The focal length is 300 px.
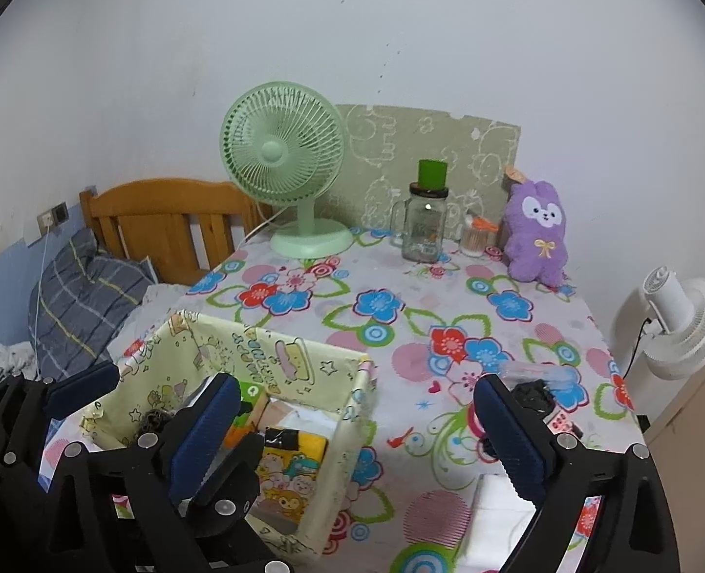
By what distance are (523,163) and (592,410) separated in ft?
1.653

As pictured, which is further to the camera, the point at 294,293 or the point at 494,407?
the point at 294,293

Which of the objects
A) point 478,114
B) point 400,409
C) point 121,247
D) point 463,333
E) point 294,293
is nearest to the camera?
point 400,409

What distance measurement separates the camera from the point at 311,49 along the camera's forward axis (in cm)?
50.6

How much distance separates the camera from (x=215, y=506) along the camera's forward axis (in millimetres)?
66

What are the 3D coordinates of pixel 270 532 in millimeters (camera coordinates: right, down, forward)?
(-43, 127, 113)

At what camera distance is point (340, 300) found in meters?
0.458

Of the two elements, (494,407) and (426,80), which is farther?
(426,80)

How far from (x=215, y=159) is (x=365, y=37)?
48.9cm

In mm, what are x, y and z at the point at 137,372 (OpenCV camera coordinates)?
(-190, 74, 208)

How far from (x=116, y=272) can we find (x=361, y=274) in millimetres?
843

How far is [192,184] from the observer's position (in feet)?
2.334

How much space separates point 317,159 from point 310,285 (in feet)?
0.670

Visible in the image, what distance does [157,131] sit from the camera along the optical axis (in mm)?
680

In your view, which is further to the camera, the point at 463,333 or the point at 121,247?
the point at 121,247

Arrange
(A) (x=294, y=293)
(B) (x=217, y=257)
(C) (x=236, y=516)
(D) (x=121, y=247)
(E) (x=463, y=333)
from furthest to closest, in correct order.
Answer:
(D) (x=121, y=247)
(B) (x=217, y=257)
(A) (x=294, y=293)
(E) (x=463, y=333)
(C) (x=236, y=516)

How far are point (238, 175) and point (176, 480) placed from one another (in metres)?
0.516

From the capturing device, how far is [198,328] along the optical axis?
0.266m

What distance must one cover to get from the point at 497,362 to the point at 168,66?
104.0cm

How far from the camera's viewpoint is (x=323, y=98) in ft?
1.278

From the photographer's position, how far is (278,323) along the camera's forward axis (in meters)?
0.409

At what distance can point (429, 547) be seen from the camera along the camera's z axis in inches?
6.60

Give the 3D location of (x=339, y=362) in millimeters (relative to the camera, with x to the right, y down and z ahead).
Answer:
(-10, 60, 233)
